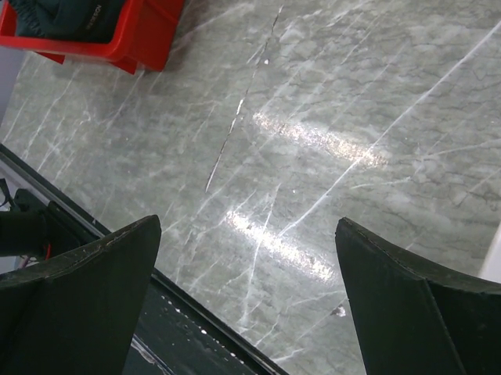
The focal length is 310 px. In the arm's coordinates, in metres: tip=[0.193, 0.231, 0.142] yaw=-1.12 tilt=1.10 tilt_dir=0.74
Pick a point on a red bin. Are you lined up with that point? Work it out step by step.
Red bin: at (145, 30)
Where the gripper would land if lowered vertically: (327, 227)
Error right in the image ≈ -0.179 m
Error up in the image ≈ 0.214 m
Image right, in the arm's axes = (cos(yaw), sin(yaw)) = (cos(-1.12), sin(-1.12)) = (0.436, -0.900)
Image up, in the arm's axes = (-sin(yaw), cos(yaw)) = (0.900, 0.436)
Move = error right × image right + error up × image up = -0.179 × (0.436, -0.900) + 0.214 × (0.900, 0.436) = (0.115, 0.254) m
Target = tip + move = (0.193, 0.231) + (0.115, 0.254) = (0.308, 0.485) m
Distance to move = √(0.115² + 0.254²) = 0.279 m
Lined up (within 0.02 m)? 0.279 ≥ 0.02, so no
